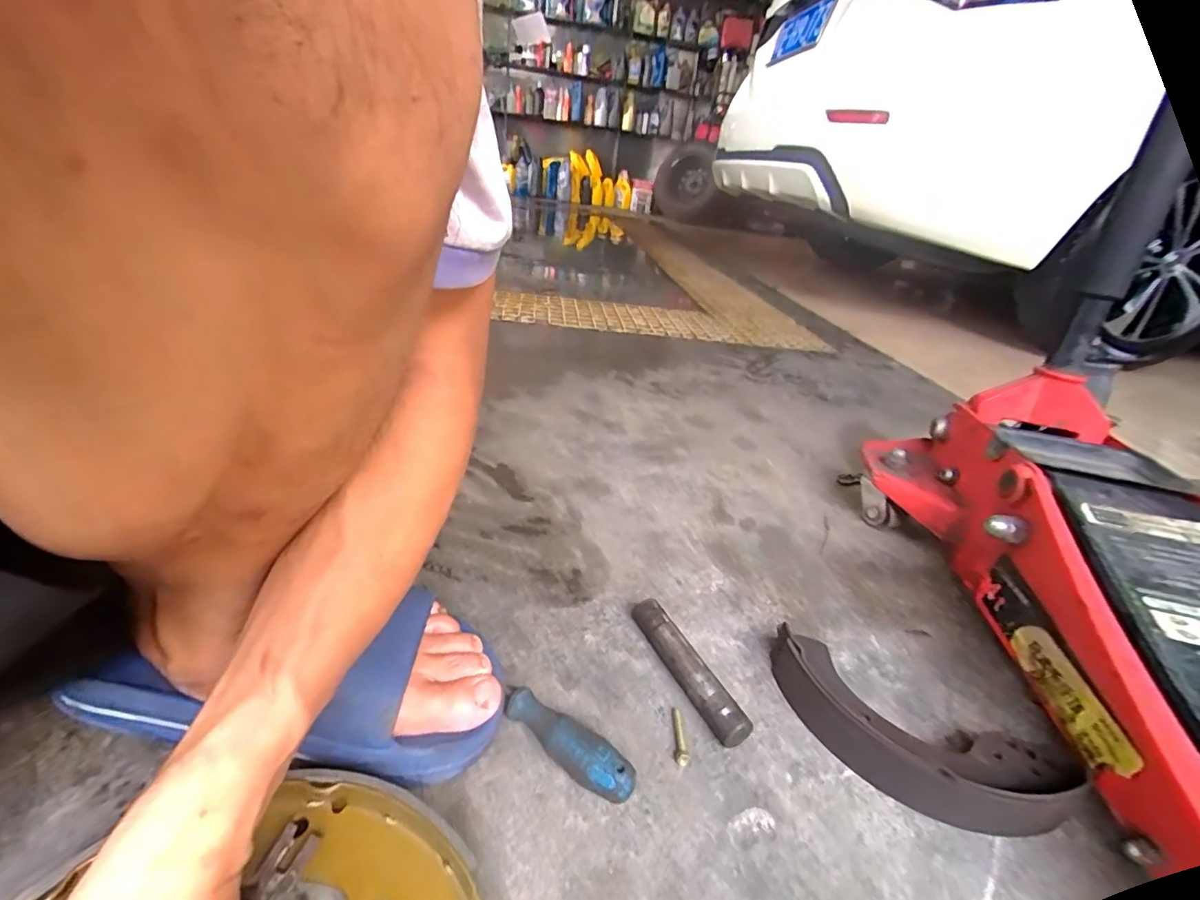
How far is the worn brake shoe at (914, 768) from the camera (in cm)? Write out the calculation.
Opposite edges: (770, 667), (1078, 809)
True size across the view ~ 24.0 cm
Apparent size = sqrt((1078 - 770)**2 + (809 - 667)**2) = 339 px
Focal length ~ 520 px
Distance = focal length * true size / apparent size = 520 * 24.0 / 339 = 36.8 cm
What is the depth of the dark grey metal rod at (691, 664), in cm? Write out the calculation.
Opposite edges: (638, 602), (742, 742)
True size across the view ~ 13.6 cm
Apparent size = sqrt((742 - 638)**2 + (742 - 602)**2) = 174 px
Distance = focal length * true size / apparent size = 520 * 13.6 / 174 = 40.6 cm
